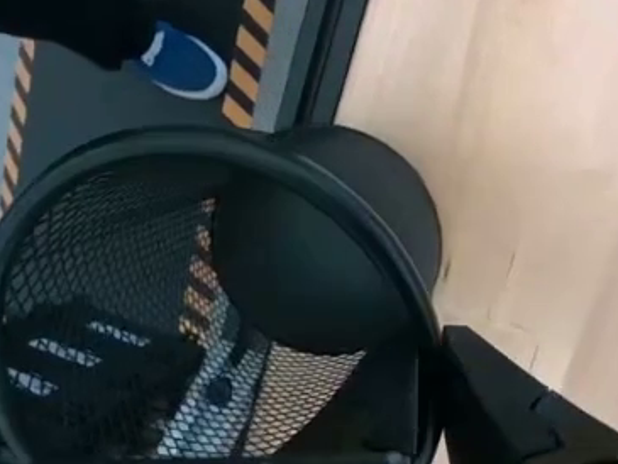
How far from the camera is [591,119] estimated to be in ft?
0.53

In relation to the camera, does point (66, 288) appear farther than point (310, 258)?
No

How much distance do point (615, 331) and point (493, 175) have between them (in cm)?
6.6

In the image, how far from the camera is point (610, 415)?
0.564 ft

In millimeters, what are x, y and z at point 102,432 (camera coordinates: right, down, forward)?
(-47, 46, 132)

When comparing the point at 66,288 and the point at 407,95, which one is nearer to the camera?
the point at 66,288

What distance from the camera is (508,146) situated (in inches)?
6.70

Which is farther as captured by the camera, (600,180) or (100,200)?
(600,180)

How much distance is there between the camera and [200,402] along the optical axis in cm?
15.4

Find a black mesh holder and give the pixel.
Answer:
(114, 329)

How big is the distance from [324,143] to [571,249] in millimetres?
87

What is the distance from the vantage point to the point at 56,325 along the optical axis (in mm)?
131

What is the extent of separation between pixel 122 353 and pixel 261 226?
0.176ft

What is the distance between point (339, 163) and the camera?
167 mm

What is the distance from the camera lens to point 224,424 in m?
0.15

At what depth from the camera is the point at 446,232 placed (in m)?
0.18

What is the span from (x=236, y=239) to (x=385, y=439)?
12.0cm

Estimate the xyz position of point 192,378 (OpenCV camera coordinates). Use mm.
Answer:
(-32, 41, 157)
